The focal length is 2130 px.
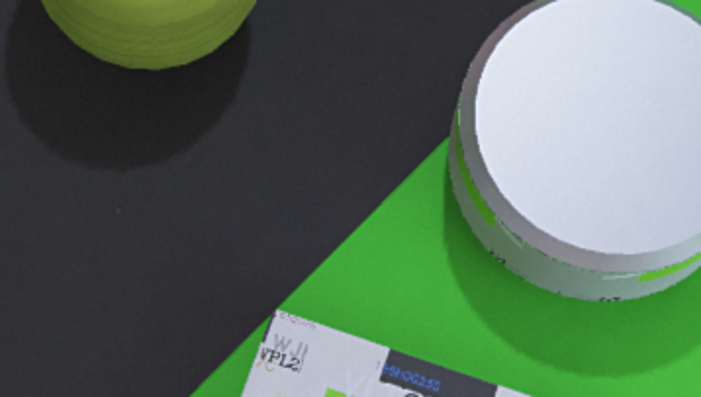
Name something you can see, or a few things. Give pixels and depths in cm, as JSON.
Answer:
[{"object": "can", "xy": [606, 143], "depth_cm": 57.9}]

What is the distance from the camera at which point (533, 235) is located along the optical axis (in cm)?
57.1

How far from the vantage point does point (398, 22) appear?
62.5 cm

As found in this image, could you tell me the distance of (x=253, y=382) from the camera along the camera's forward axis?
56.9 cm

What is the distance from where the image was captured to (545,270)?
1.910 feet

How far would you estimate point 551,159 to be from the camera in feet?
1.89
